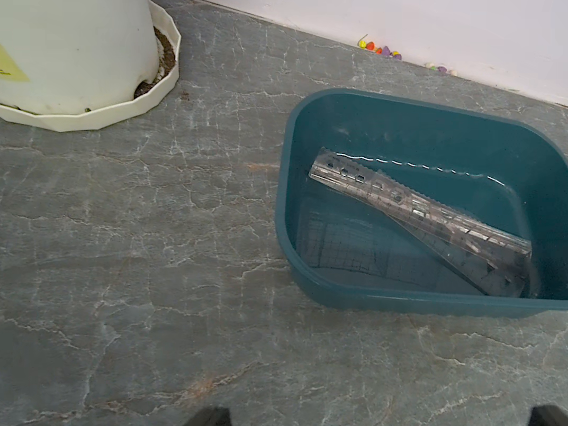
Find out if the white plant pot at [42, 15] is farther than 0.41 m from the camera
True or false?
false

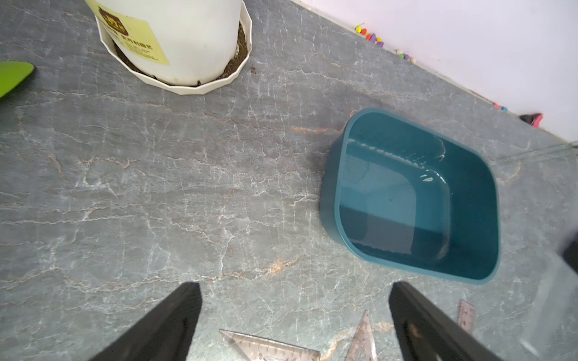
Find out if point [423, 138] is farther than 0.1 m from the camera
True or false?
true

